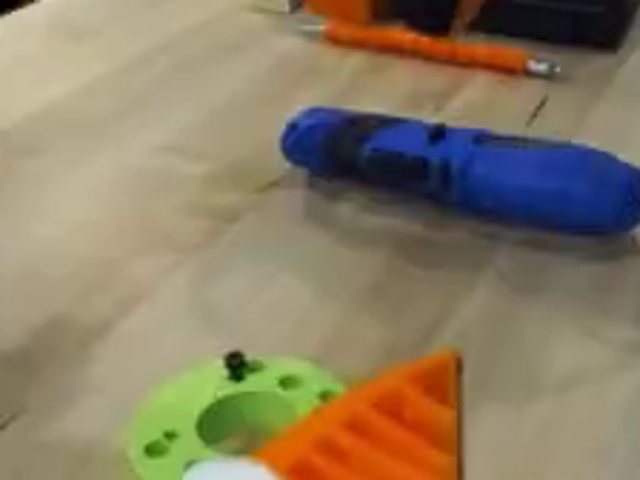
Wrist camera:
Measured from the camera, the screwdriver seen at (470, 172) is 544 mm away.
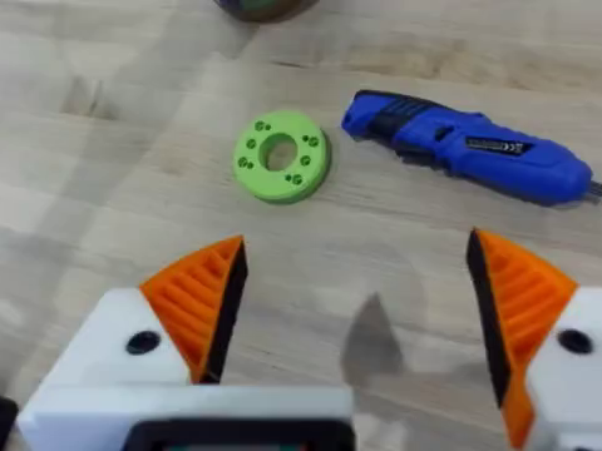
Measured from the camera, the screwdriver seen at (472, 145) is 346 mm away.
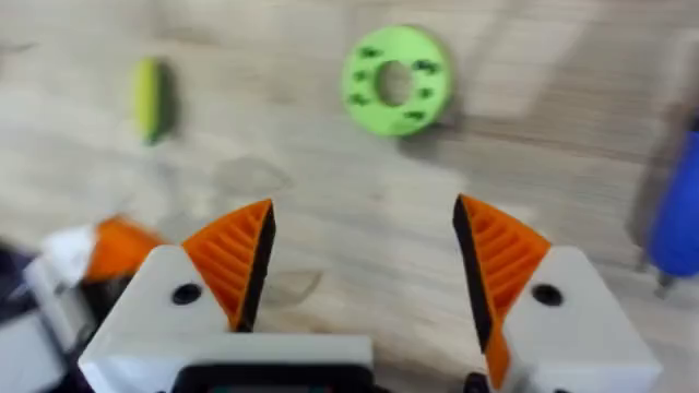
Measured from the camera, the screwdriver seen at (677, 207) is 262 mm away.
